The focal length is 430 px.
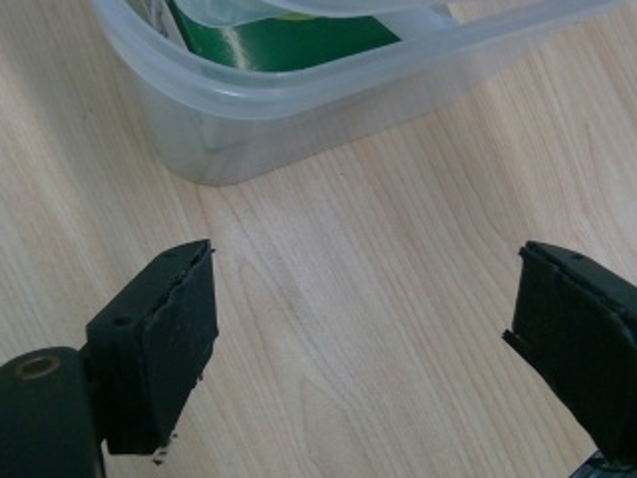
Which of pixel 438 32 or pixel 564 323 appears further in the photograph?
pixel 438 32

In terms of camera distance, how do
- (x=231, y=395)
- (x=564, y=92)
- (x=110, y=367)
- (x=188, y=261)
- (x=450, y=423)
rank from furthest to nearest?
(x=564, y=92) → (x=450, y=423) → (x=231, y=395) → (x=188, y=261) → (x=110, y=367)

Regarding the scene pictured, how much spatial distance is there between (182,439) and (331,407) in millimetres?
63

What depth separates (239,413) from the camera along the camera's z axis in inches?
7.06

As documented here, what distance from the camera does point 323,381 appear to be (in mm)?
192

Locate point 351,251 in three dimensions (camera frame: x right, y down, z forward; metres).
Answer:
(0.016, 0.006, 0.205)

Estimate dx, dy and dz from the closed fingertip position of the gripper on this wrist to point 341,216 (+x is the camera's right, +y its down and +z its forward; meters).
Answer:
(0.000, -0.017, 0.094)

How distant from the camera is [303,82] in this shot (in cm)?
10.2

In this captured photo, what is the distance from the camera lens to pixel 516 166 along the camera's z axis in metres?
0.243

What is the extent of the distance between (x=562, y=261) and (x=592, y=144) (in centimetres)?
22.7

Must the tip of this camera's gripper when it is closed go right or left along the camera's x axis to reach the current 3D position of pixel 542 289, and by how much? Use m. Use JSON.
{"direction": "right", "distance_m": 0.034}

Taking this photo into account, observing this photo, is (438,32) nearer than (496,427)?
Yes

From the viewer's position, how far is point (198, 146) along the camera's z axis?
0.147 m

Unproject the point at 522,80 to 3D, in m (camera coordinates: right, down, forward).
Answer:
(0.122, -0.094, 0.254)

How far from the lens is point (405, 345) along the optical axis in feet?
0.678

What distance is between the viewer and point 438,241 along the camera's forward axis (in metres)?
0.220

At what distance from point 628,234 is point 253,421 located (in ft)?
0.811

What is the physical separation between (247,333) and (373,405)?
6.7 centimetres

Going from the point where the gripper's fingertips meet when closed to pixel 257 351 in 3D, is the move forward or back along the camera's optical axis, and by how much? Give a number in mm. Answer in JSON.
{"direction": "forward", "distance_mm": 73}

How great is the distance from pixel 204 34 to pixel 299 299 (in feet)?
0.380

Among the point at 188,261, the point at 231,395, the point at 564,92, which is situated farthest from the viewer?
the point at 564,92

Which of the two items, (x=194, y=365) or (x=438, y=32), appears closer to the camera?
(x=194, y=365)

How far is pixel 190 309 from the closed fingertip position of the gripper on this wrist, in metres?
0.046

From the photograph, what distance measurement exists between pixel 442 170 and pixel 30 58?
0.192m

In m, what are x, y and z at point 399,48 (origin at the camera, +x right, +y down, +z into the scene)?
(0.022, -0.051, 0.116)

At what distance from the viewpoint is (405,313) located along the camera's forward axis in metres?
0.209

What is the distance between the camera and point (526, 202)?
24.2 centimetres
